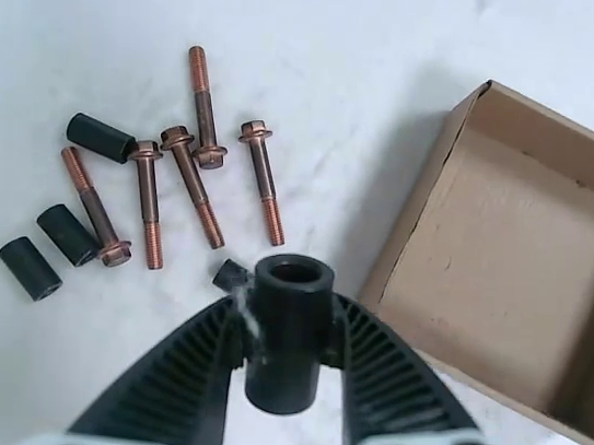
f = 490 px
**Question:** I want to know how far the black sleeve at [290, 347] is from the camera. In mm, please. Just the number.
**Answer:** 118

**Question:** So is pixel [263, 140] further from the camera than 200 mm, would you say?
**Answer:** yes

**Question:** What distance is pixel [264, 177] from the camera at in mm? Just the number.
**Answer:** 287

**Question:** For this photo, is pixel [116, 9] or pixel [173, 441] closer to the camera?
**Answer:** pixel [173, 441]

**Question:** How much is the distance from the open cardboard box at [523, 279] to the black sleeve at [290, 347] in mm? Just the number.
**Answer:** 232

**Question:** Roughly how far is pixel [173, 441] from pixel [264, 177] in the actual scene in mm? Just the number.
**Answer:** 214

